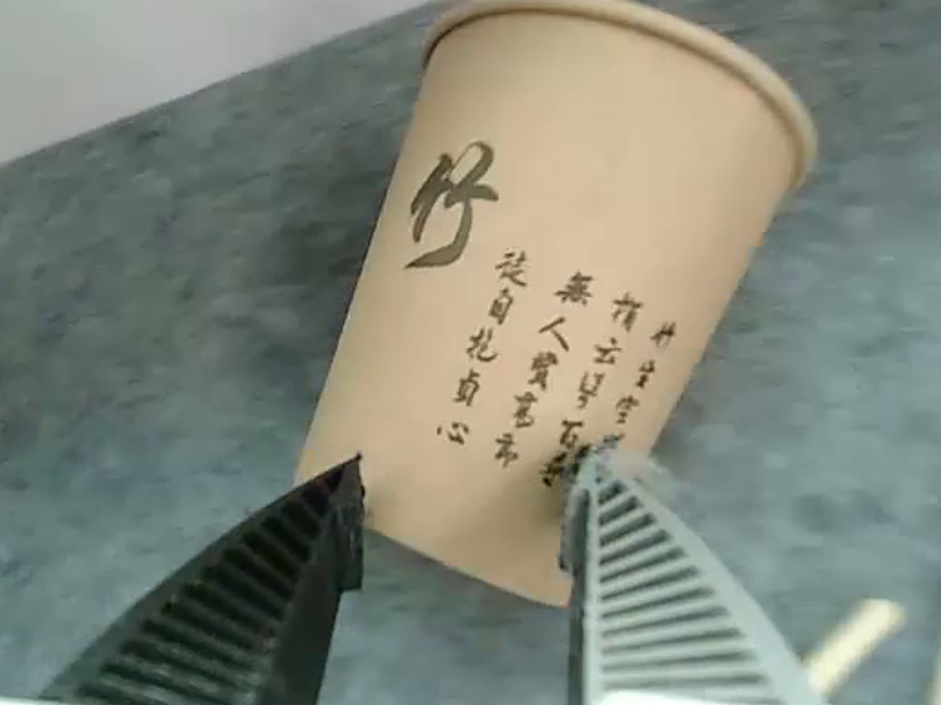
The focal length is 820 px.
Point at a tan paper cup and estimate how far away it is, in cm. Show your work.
Pixel: (601, 158)
Edge pixels: (400, 541), (664, 12)
Span in the image = √((664 − 400)² + (541 − 12)²) = 591 px
True span ≈ 9.1 cm
Depth = focal length × true span ÷ span in the image = 820 × 9.1 ÷ 591 = 12.6 cm
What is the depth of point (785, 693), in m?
0.079
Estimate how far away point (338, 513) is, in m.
0.122
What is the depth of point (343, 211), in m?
0.208
